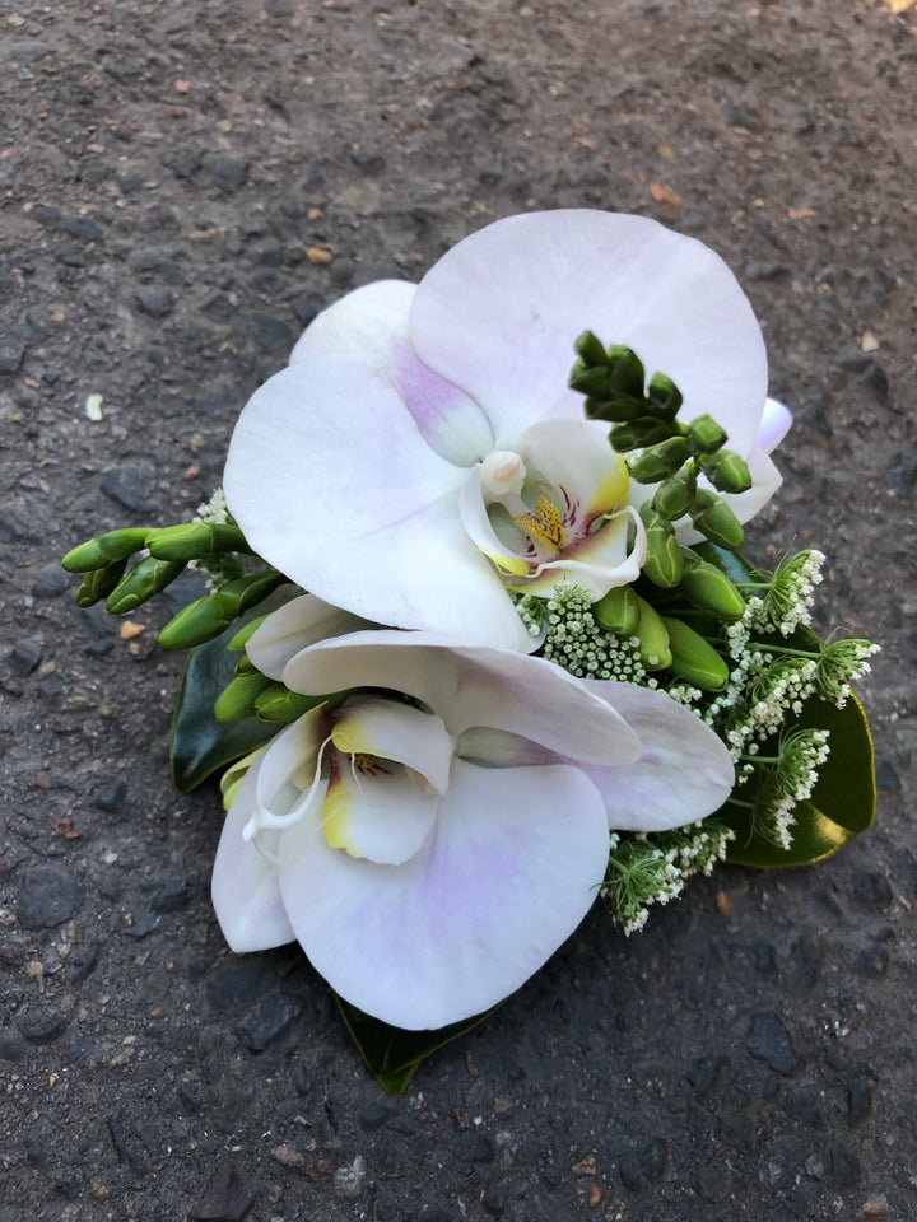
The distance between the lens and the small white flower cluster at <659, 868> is 29.1cm.
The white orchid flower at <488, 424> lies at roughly 28.7cm from the camera.
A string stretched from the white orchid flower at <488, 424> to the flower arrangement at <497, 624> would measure 3.9cm.
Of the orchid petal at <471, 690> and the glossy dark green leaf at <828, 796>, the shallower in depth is the orchid petal.
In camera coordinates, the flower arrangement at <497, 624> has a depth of 26.8cm.
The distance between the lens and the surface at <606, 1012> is 31.0cm.
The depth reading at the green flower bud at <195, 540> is 27.6cm.
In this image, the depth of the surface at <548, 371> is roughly 28.2cm.
